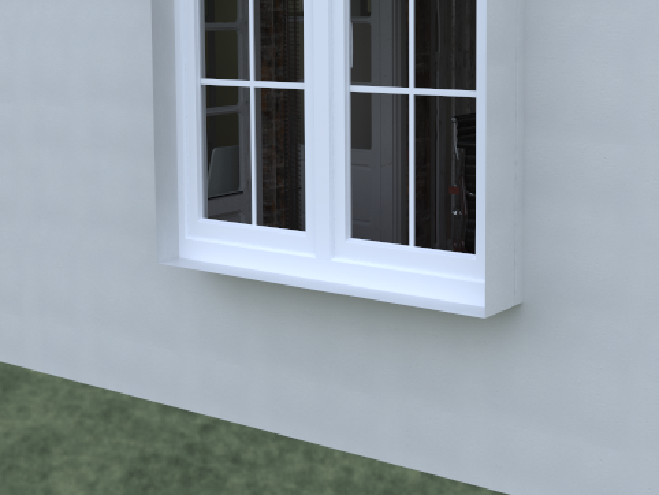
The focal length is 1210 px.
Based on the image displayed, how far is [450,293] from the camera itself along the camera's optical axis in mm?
4210

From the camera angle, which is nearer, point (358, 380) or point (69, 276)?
point (358, 380)

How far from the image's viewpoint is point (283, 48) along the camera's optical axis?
648 cm

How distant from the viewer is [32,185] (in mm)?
5681

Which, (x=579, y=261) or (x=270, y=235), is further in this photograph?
(x=270, y=235)

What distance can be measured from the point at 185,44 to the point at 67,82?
87cm

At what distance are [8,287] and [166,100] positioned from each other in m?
1.61

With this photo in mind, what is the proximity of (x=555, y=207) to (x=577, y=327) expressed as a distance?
41 cm

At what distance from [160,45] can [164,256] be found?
844mm

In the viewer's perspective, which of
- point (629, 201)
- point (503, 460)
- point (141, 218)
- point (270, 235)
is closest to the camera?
point (629, 201)

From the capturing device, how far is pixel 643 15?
3754 mm

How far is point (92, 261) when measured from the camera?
217 inches

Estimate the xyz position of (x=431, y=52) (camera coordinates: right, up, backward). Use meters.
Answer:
(0.64, 1.23, -7.57)

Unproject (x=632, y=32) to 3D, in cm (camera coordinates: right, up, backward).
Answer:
(96, 68, -379)

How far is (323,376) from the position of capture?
15.7 ft

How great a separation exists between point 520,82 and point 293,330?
144cm

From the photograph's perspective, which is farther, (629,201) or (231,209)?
(231,209)

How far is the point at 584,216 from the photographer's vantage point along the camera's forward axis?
400 centimetres

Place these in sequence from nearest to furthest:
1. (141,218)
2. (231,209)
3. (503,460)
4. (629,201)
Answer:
(629,201) → (503,460) → (141,218) → (231,209)

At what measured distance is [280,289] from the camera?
4.86m

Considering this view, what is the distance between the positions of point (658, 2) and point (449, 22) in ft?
22.1

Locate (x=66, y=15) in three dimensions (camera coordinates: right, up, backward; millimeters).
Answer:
(-1176, 1032, -5362)

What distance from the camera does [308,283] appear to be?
450 centimetres
